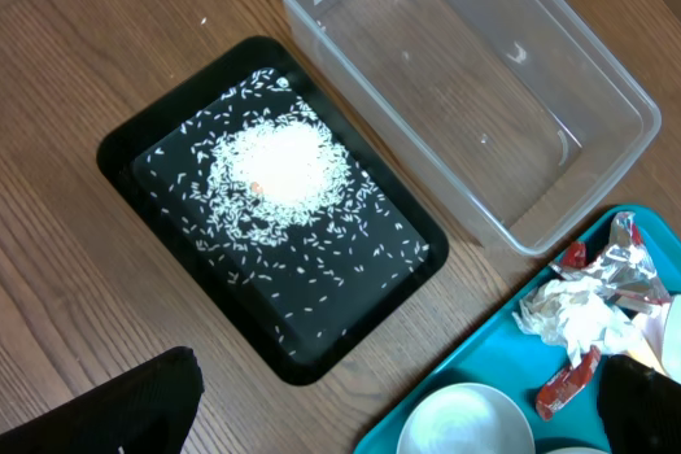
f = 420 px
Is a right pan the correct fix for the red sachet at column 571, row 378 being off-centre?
yes
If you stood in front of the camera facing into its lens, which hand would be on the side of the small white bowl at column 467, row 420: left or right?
left
